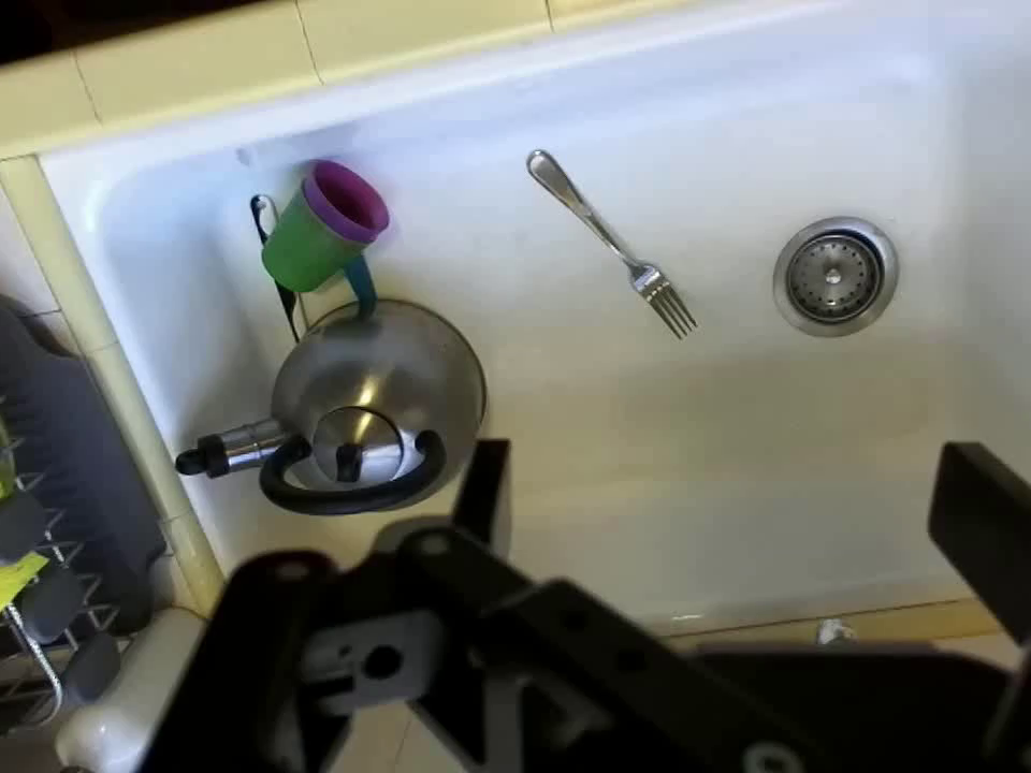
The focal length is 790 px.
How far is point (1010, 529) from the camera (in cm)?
13.3
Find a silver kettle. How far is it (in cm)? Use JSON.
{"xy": [378, 395], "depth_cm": 65.8}
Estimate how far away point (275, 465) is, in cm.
64.9
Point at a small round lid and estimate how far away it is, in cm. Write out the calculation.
Location: (359, 447)
Opposite edges: (311, 447), (403, 447)
Span in pixels = 403 - 311 = 92 px
Actual span ~ 7.7 cm
Distance = focal length * actual span / span in pixels = 790 * 7.7 / 92 = 66.1 cm
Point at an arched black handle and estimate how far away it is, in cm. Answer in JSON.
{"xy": [316, 502], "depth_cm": 57.5}
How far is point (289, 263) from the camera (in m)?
0.701
